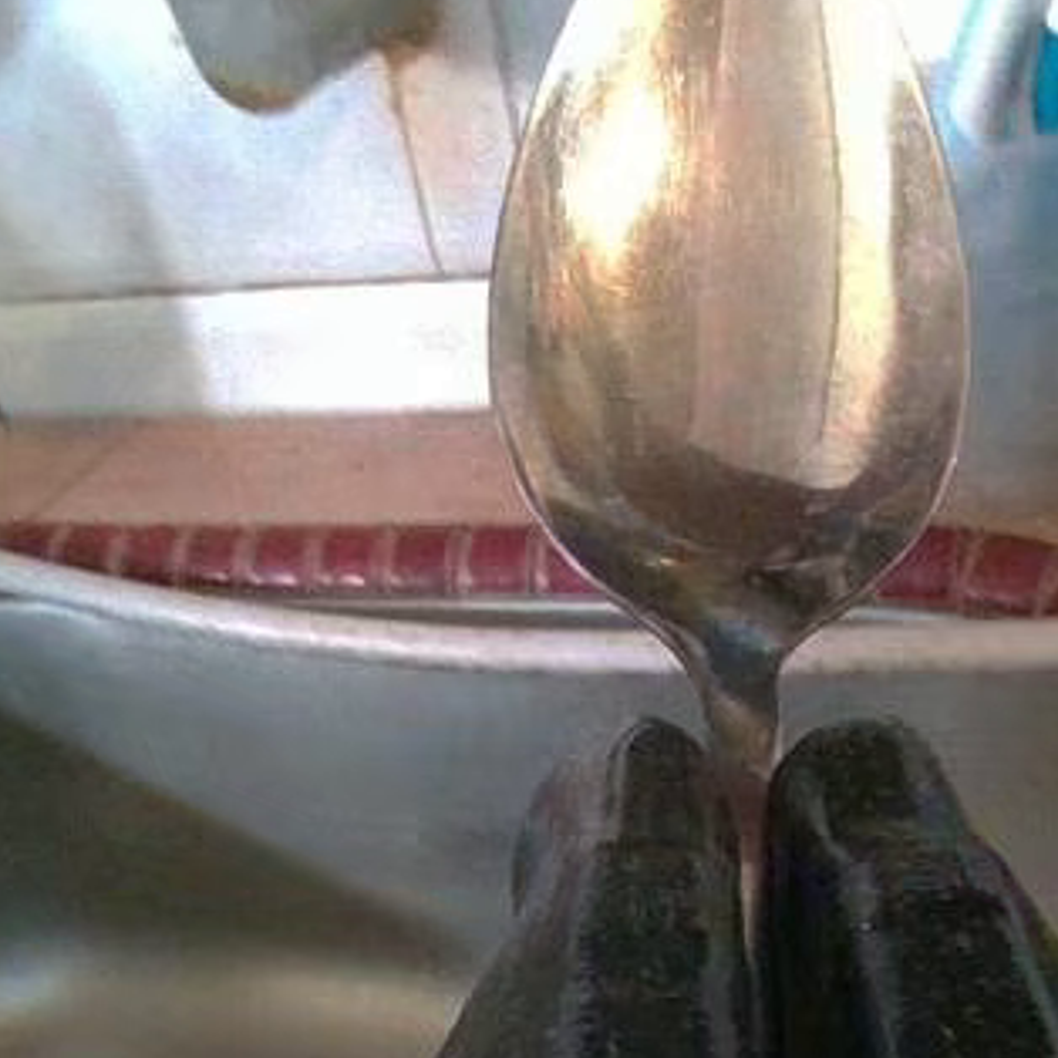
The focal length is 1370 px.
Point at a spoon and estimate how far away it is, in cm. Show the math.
Position in the image: (726, 288)
Endpoints: (496, 407), (961, 407)
Apparent size = 961 - 496 = 465 px
Actual size ≈ 4.0 cm
Depth = focal length × actual size / apparent size = 1370 × 4.0 / 465 = 11.8 cm
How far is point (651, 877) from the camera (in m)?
0.074
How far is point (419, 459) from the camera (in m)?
0.356
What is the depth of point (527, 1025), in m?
0.064
